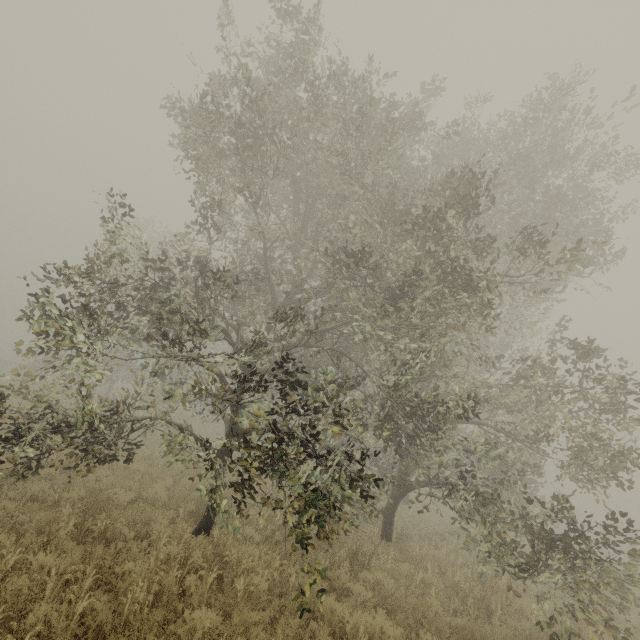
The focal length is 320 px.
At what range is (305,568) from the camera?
4.73 metres

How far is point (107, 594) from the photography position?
17.4 feet

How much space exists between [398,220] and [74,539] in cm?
1019

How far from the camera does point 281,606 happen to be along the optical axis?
6.54m

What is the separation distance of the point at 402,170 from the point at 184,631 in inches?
508

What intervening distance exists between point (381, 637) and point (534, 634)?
4.53 metres

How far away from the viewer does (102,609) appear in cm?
485

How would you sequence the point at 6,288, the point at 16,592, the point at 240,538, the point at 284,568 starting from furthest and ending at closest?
the point at 6,288 > the point at 240,538 > the point at 284,568 > the point at 16,592

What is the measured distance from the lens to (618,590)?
655 cm

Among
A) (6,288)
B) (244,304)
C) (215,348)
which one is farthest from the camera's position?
(6,288)

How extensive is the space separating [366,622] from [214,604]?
2885 millimetres

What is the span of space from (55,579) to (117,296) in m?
5.25

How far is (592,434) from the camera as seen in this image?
859cm

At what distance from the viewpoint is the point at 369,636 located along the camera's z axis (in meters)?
6.37

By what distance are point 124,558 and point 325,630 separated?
408 cm

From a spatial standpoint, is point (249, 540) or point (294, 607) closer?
point (294, 607)

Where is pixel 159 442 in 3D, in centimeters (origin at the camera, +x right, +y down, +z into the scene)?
(-893, 682, 1781)

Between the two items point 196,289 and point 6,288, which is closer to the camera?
point 196,289

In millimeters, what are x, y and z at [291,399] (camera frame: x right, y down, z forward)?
(-510, 1422, 5723)

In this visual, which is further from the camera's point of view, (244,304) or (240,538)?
(244,304)

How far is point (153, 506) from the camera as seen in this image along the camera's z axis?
9.34m

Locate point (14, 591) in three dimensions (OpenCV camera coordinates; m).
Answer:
(-4.19, 3.72, 4.39)
